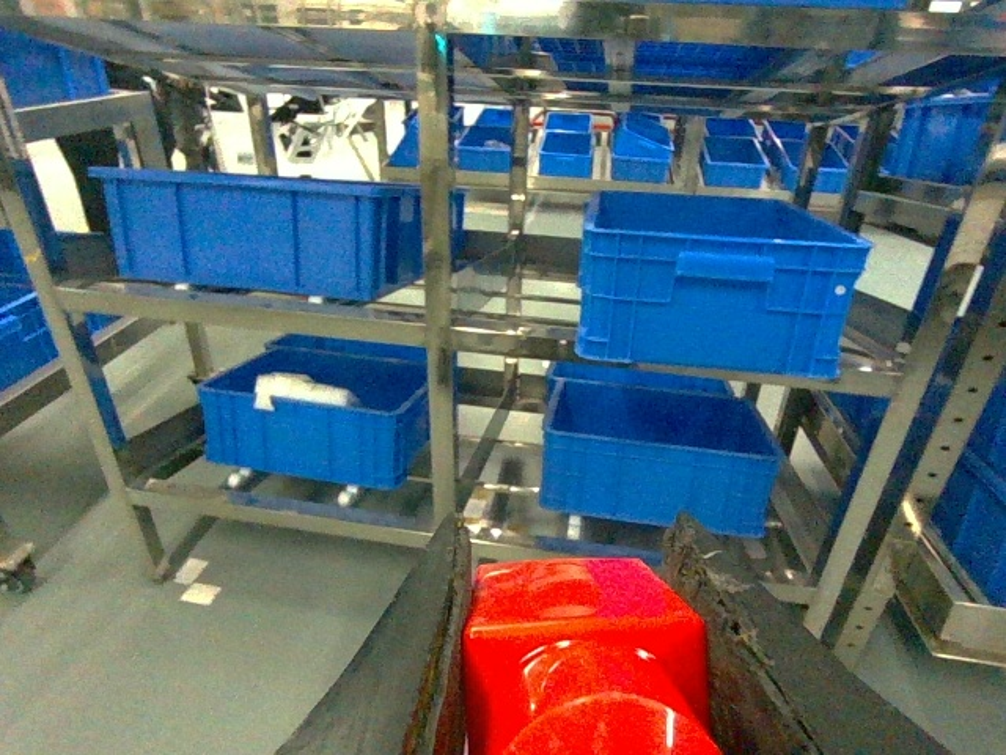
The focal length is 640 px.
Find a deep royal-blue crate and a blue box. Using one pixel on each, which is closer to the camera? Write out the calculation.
Deep royal-blue crate: pixel (340, 239), depth ≈ 94.5 cm
Blue box: pixel (634, 455), depth ≈ 111.6 cm
Compare the depths: 94.5 < 111.6
Closer to the camera: deep royal-blue crate
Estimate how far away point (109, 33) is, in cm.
90.7
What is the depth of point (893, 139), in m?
1.314
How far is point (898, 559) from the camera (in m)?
1.036
